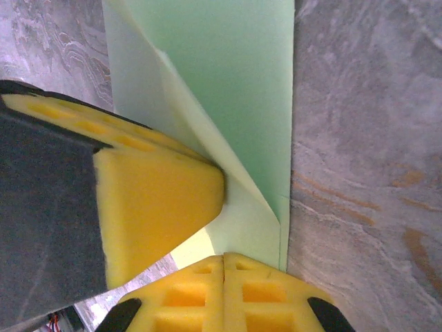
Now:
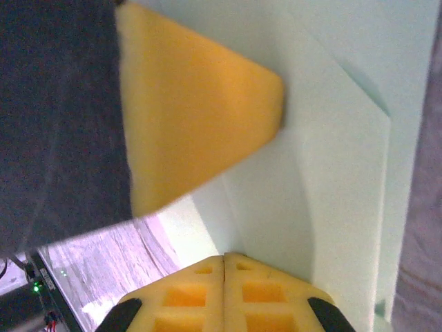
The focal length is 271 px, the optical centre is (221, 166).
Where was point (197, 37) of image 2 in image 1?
moved
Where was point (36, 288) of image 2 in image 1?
hidden
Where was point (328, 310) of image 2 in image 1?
on the gripper
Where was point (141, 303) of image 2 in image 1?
on the gripper
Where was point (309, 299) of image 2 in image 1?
on the gripper
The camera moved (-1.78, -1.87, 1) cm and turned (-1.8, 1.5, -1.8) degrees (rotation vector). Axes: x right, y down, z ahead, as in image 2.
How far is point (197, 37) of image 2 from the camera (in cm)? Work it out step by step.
Same point in image 1: it moved, so can't triangulate
Depth by eye ≈ 4.3 cm
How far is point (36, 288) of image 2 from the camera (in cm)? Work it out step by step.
Same point in image 1: hidden, so can't triangulate
Depth by eye ≈ 34.2 cm
